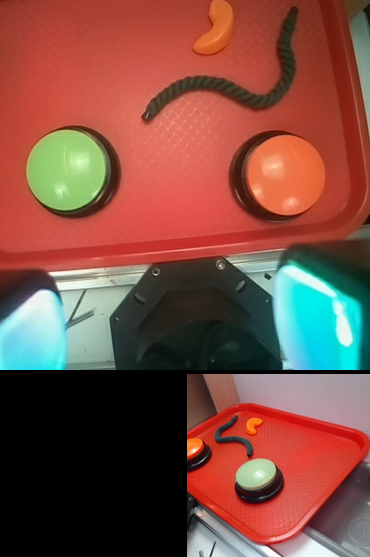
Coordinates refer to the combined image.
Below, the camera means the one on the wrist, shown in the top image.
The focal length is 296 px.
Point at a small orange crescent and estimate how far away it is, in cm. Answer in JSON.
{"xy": [223, 28], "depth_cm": 29.6}
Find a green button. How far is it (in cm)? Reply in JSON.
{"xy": [69, 170], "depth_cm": 26.8}
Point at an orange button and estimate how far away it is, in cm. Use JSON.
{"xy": [283, 173], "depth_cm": 26.2}
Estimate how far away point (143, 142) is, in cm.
30.3
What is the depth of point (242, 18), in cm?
31.1
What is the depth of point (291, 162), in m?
0.262
